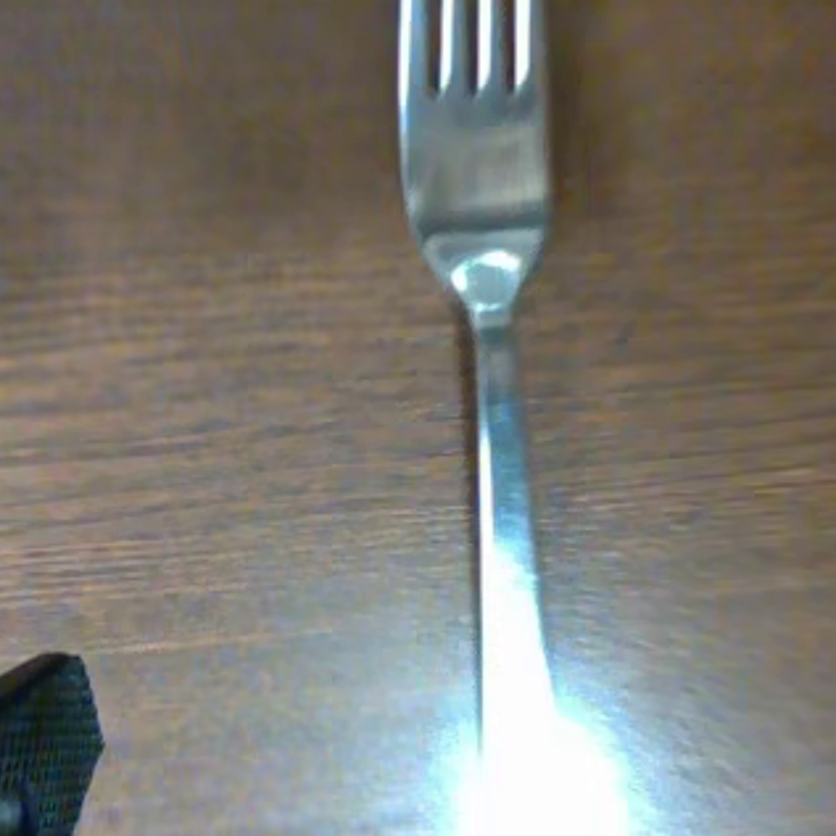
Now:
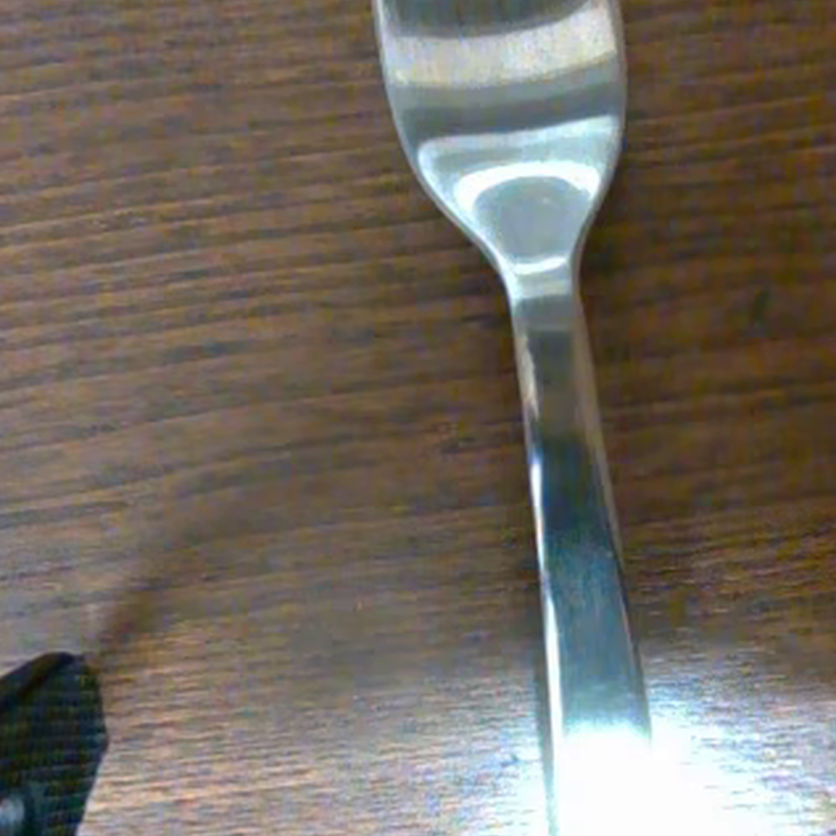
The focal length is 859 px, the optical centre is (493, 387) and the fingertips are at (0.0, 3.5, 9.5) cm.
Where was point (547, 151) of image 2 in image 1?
[503, 241]
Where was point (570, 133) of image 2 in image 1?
[517, 233]
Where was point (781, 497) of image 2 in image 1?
[639, 458]
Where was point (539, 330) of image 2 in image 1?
[492, 354]
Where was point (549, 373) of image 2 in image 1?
[497, 387]
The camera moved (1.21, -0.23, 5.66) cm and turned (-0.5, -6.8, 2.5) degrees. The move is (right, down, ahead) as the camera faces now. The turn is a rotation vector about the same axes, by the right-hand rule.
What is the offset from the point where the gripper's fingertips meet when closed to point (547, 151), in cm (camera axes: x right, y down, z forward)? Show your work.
Same point in image 1: (503, 241)
Lens distortion: small
Corrected for the turn = (503, 241) rotated by (0.5, 6.8, -2.5) degrees = (599, 230)
Disparity in y = 230 − 151 = 79 px
Pixels from centre = 230 − 387 = -157 px
Depth = (focal length × move down − pixels from centre × move ahead) ÷ disparity = (859 × (-0.23) − (-157) × 5.66) ÷ 79 = (-197.57 − (-888.62)) ÷ 79 = 691.05 ÷ 79 = 8.7 cm
Right of the camera = (x − centre x) × depth ÷ focal length = (547 − 493) × 8.7 ÷ 859 = 0.5 cm
Down from the camera = (y − centre y) × depth ÷ focal length = (151 − 387) × 8.7 ÷ 859 = -2.4 cm
From the fingertips = (right, down, depth) − fingertips = (0.5, -2.4, 8.7) − (0.0, 3.5, 9.5) = (0.5, -5.9, -0.8) cm
Is that point where the fingertips would close? no
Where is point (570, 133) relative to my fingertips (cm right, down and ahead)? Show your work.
Same point in image 1: (517, 233)
Lens distortion: small
Corrected for the turn = (517, 233) rotated by (0.5, 6.8, -2.5) degrees = (613, 221)
Disparity in y = 221 − 133 = 88 px
Pixels from centre = 221 − 387 = -166 px
Depth = (focal length × move down − pixels from centre × move ahead) ÷ disparity = (859 × (-0.23) − (-166) × 5.66) ÷ 88 = (-197.57 − (-939.56)) ÷ 88 = 741.99 ÷ 88 = 8.4 cm
Right of the camera = (x − centre x) × depth ÷ focal length = (570 − 493) × 8.4 ÷ 859 = 0.8 cm
Down from the camera = (y − centre y) × depth ÷ focal length = (133 − 387) × 8.4 ÷ 859 = -2.5 cm
From the fingertips = (right, down, depth) − fingertips = (0.8, -2.5, 8.4) − (0.0, 3.5, 9.5) = (0.8, -6.0, -1.1) cm
Is that point where the fingertips would close? no
